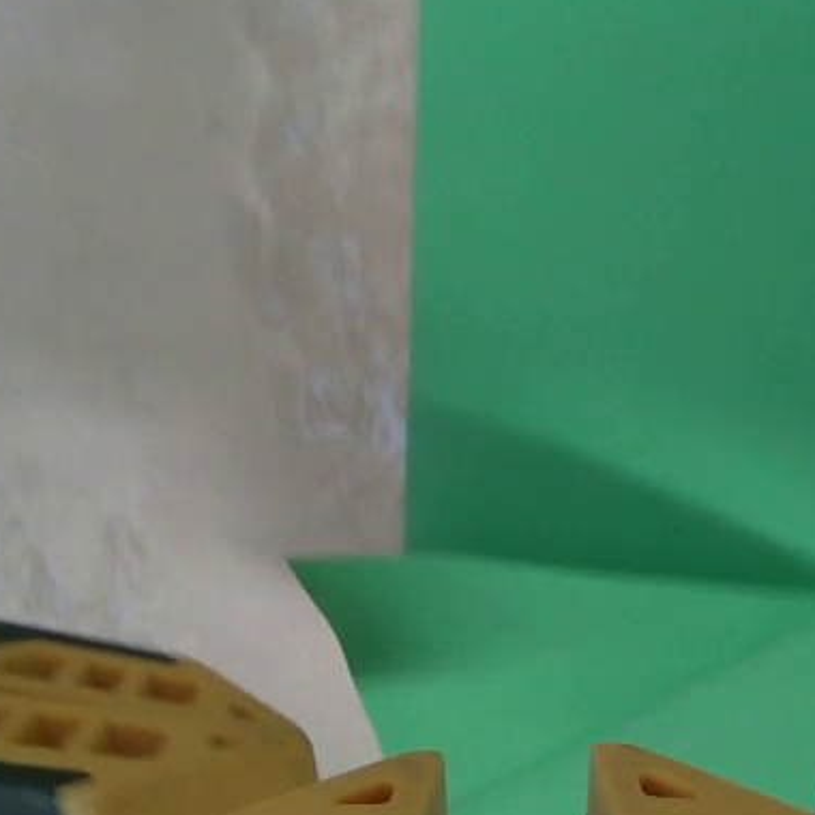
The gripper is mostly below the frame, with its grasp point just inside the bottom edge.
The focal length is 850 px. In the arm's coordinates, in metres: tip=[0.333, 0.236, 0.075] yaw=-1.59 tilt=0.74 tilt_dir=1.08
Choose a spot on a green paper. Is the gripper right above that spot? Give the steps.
Green paper: pixel (683, 174)
Going straight down, the gripper lands at: (757, 641)
Error right in the image ~ -0.014 m
Error up in the image ~ 0.076 m
Image right, in the arm's axes = (cos(yaw), sin(yaw)) = (cos(-1.59), sin(-1.59)) = (-0.019, -1.000)
Image up, in the arm's axes = (-sin(yaw), cos(yaw)) = (1.000, -0.019)
Move = error right * image right + error up * image up = -0.014 * (-0.019, -1.000) + 0.076 * (1.000, -0.019) = (0.076, 0.013) m
New position = tip + move = (0.333, 0.236) + (0.076, 0.013) = (0.409, 0.249) m
Distance to move = sqrt(0.076**2 + 0.013**2) = 0.077 m
Lined up (within 0.02 m)? 0.077 >= 0.02, so no
